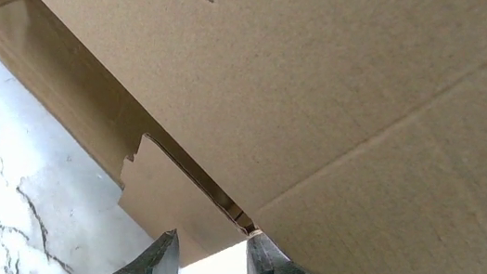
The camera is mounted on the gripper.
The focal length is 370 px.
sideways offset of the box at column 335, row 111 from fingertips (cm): right by 2.7
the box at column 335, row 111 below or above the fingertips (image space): above
